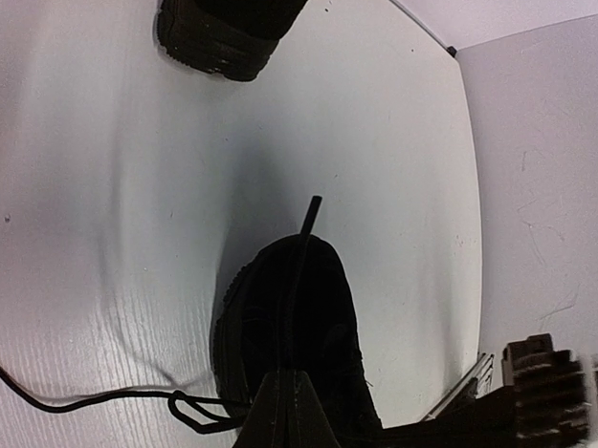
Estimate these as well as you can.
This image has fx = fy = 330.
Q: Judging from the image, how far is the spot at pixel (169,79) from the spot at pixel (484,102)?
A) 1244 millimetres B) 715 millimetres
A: B)
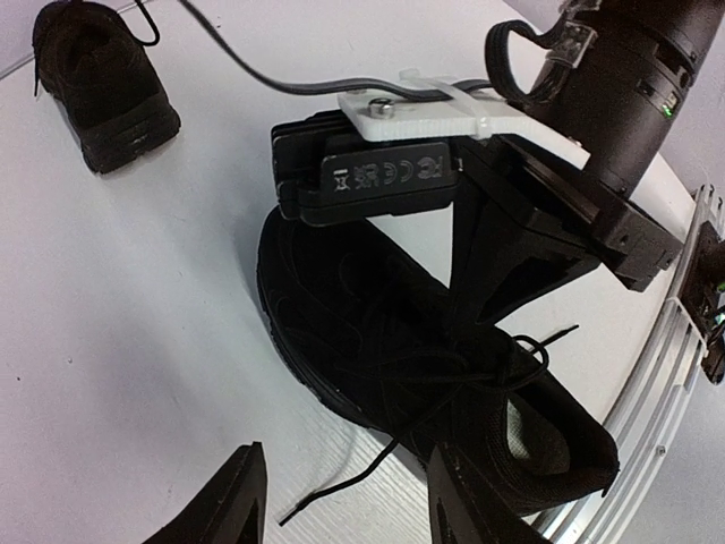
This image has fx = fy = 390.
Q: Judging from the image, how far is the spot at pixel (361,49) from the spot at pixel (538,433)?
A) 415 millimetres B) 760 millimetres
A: A)
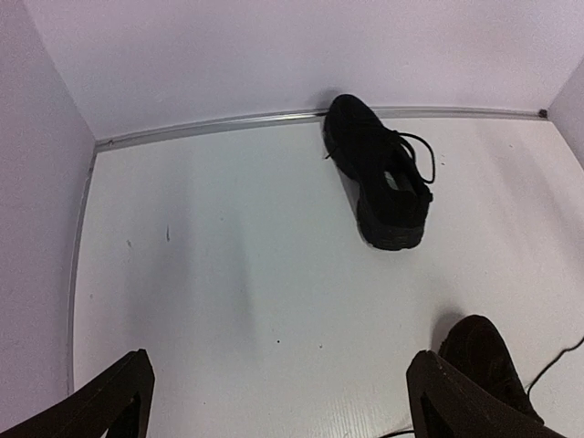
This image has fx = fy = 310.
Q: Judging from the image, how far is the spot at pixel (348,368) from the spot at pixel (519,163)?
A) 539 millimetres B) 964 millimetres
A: A)
